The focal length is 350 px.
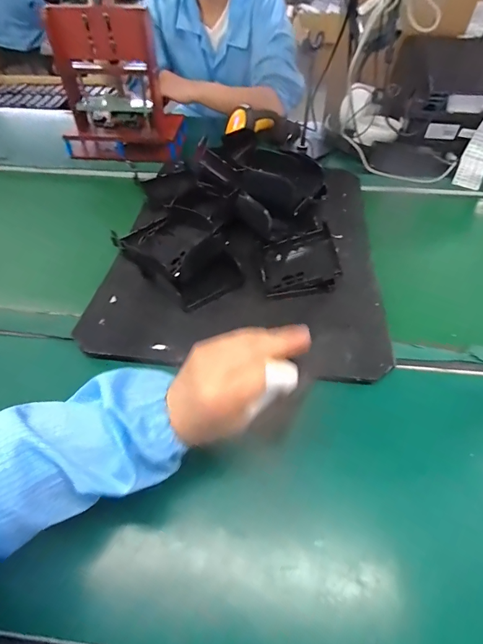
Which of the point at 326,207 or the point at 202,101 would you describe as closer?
the point at 326,207

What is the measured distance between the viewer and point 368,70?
0.849 meters

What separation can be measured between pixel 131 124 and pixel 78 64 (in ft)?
0.475

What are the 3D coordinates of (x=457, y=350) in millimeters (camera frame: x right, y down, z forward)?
(286, 37, 468)

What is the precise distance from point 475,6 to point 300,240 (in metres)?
0.781

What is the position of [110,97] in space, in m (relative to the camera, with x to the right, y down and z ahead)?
(-0.312, -0.535, 0.843)

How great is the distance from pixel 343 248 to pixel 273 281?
0.144 metres

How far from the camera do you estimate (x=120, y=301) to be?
0.530m

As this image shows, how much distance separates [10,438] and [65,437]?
39mm

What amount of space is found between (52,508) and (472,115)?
3.179 feet

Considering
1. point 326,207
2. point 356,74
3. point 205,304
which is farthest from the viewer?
point 356,74

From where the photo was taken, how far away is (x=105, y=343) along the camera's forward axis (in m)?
0.470

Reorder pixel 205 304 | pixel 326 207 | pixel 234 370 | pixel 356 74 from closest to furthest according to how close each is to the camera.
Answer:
pixel 234 370, pixel 205 304, pixel 326 207, pixel 356 74

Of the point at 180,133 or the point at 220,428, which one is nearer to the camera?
the point at 220,428

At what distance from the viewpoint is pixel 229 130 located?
80.5cm

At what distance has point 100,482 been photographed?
27.3 cm

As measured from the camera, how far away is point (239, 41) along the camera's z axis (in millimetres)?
941

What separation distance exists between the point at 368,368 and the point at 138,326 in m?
0.314

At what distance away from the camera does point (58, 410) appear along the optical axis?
0.318 meters

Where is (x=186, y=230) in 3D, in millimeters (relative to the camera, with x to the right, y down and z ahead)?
(-87, -145, 561)

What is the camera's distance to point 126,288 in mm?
542

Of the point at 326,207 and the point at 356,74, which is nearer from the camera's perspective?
the point at 326,207

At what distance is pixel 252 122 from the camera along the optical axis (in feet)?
2.679
